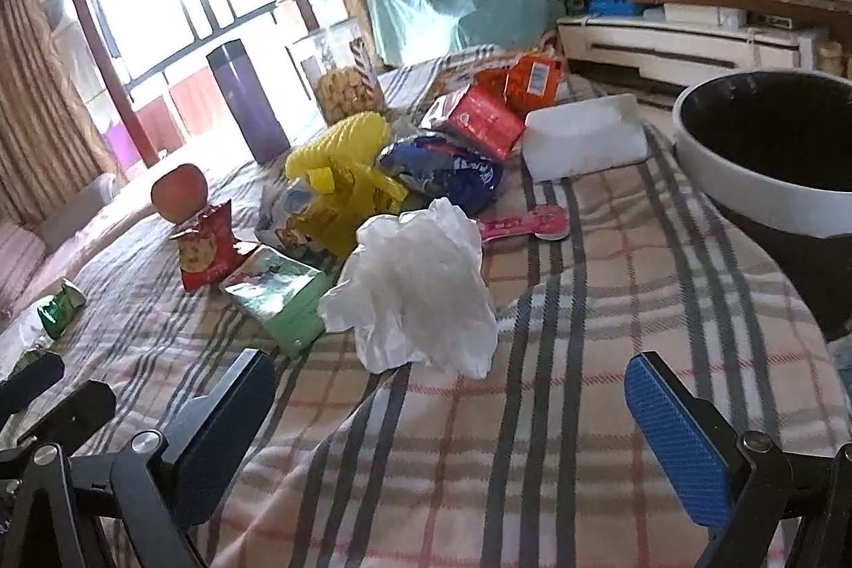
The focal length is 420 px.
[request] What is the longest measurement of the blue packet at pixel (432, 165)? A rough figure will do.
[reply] 79mm
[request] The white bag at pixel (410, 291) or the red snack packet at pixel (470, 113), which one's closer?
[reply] The white bag
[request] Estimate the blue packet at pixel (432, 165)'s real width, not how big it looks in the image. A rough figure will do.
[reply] 39mm
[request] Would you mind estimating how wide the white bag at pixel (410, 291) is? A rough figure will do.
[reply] 71mm
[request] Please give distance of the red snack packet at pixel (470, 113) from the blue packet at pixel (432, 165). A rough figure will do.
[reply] 42mm
